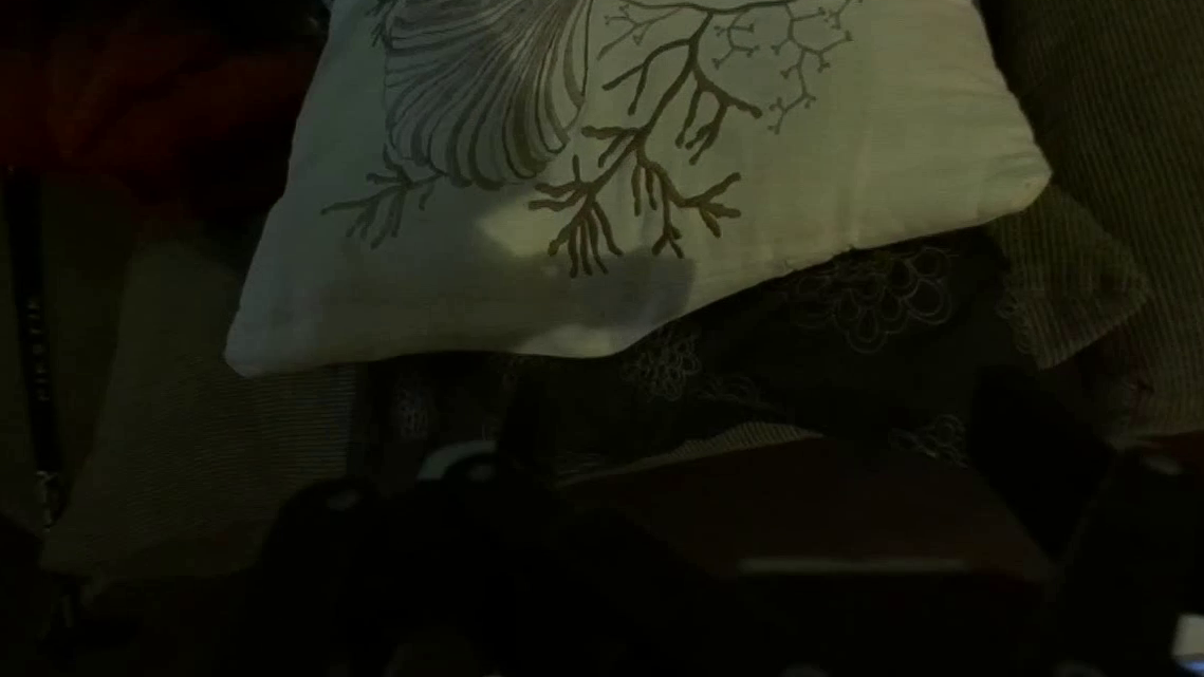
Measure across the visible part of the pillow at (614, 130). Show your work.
Real size ~ 36.3 cm
Endpoints: (293, 147), (1018, 110)
Size in the image = sqrt((1018 - 293)**2 + (147 - 110)**2) = 726 px
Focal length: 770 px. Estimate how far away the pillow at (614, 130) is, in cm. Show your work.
Distance = focal length * real size / size in the image = 770 * 36.3 / 726 = 38.5 cm
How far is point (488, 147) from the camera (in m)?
0.381
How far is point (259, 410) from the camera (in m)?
0.786
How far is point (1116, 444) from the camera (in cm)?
58.7
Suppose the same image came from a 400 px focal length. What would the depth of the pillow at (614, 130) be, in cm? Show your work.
Distance = focal length * real size / size in the image = 400 * 36.3 / 726 = 20.0 cm
